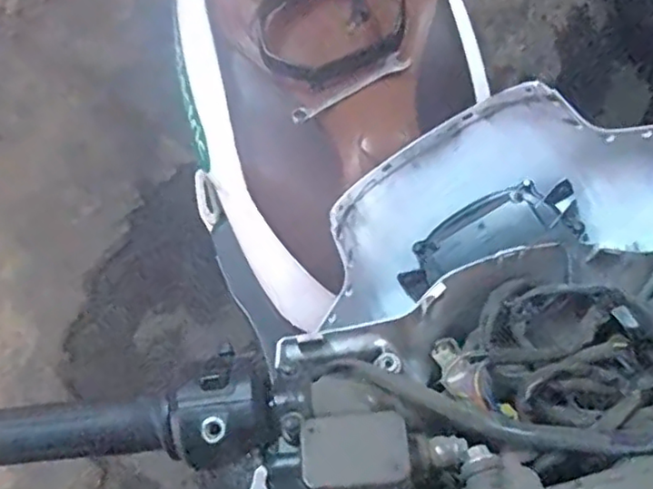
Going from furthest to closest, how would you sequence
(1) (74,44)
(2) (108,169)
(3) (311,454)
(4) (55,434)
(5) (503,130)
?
(1) (74,44) → (2) (108,169) → (5) (503,130) → (4) (55,434) → (3) (311,454)

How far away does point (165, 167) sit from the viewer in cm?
163.8

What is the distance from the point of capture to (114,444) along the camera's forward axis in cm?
36.4

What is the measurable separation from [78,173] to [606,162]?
1412mm

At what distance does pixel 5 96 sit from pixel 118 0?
0.417 meters

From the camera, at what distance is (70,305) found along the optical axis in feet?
4.806

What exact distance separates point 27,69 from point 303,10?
50.01 inches

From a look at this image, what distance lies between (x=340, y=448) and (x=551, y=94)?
317mm

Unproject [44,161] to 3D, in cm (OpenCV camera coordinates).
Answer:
(-72.8, -21.6, 169.1)

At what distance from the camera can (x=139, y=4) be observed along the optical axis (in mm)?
1855

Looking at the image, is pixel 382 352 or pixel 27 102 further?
pixel 27 102

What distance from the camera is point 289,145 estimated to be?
2.630 ft

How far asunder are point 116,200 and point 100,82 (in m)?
0.382

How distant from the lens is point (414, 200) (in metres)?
0.593

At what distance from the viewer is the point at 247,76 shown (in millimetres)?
834

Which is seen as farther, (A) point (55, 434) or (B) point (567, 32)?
(B) point (567, 32)

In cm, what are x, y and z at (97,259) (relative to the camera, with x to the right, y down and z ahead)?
(-53.5, 3.7, 152.0)

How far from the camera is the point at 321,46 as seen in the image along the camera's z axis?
2.590 ft

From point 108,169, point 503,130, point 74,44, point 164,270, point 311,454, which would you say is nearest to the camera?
point 311,454

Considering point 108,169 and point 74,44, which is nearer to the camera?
point 108,169

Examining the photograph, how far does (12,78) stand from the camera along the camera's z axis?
1.771 m

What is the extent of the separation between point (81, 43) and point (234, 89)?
118.2 cm

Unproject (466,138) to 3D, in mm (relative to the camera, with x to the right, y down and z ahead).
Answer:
(125, -94, 576)
